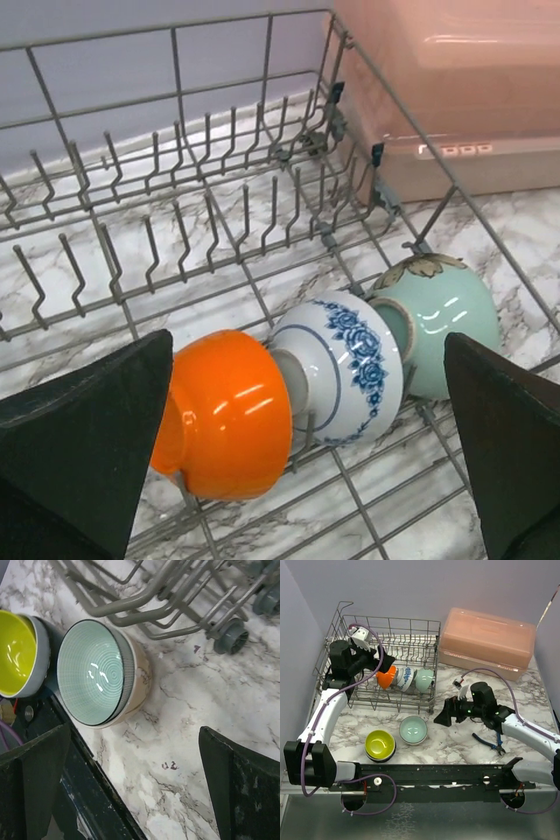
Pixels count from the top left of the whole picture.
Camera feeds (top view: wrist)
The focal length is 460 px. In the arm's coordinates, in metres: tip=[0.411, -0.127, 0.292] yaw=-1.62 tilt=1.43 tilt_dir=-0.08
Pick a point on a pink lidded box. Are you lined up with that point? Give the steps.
Pink lidded box: at (499, 93)
Going straight down, the gripper lands at: (273, 446)
Offset right in the picture ~ 0.180 m
Offset up in the picture ~ 0.298 m
Picture right, in the arm's axes = (cos(yaw), sin(yaw)) = (cos(-1.62), sin(-1.62)) = (-0.049, -0.999)
Picture up, in the arm's axes = (-sin(yaw), cos(yaw)) = (0.999, -0.049)
Move = offset right * picture right + offset up * picture up = 0.180 * (-0.049, -0.999) + 0.298 * (0.999, -0.049) = (0.289, -0.194) m
New position = tip + move = (0.411, -0.127) + (0.289, -0.194) = (0.700, -0.321) m
Distance to move = sqrt(0.289**2 + (-0.194)**2) = 0.348 m
Lined up (within 0.02 m)? 0.348 >= 0.02, so no
